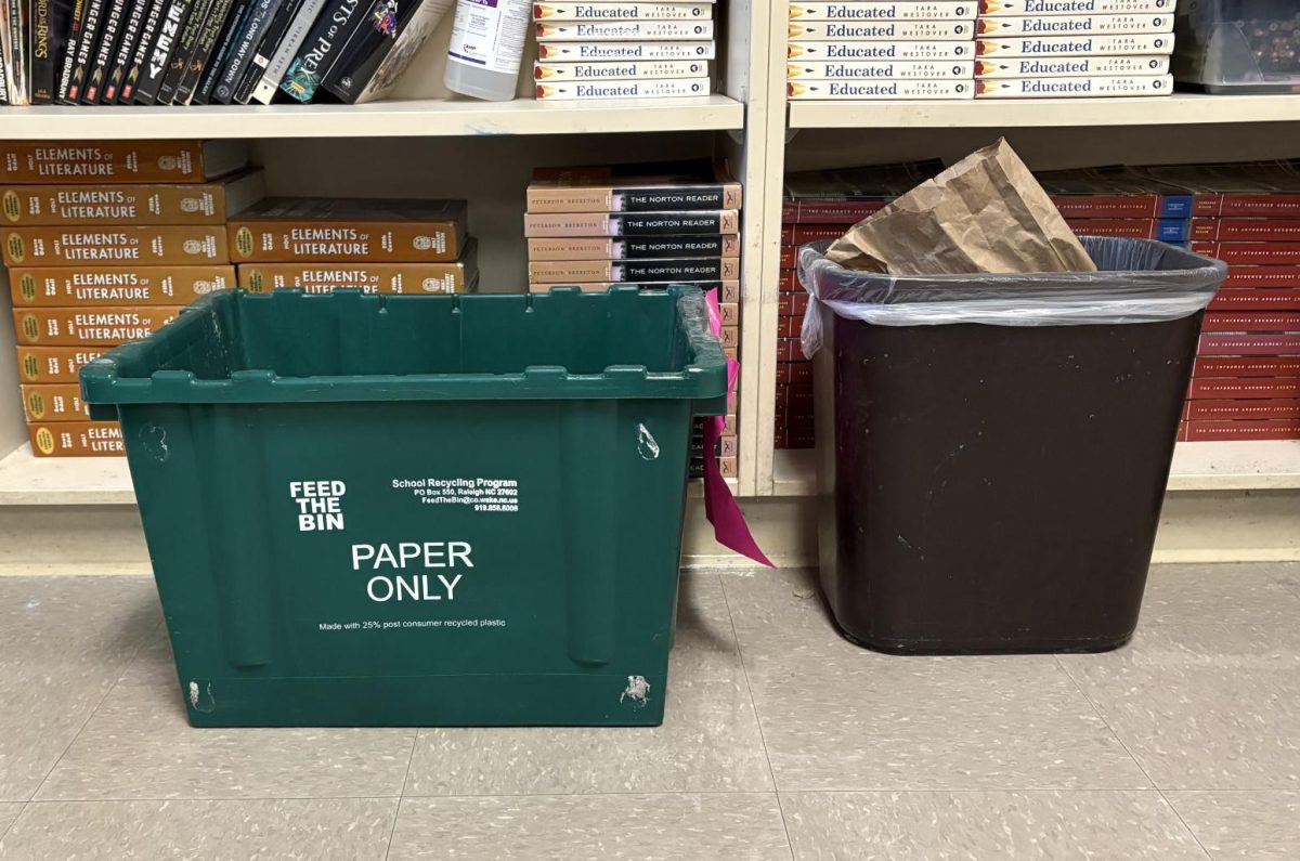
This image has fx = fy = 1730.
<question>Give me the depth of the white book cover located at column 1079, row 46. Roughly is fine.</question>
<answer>169 cm</answer>
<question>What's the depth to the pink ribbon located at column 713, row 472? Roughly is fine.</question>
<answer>160 cm</answer>
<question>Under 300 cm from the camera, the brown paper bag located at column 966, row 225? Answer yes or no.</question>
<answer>Yes</answer>
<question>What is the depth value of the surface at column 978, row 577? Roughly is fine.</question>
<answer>163 cm</answer>
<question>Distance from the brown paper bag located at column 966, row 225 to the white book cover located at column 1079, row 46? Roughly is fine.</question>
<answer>25 cm</answer>
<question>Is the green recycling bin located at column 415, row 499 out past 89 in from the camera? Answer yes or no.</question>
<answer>No</answer>
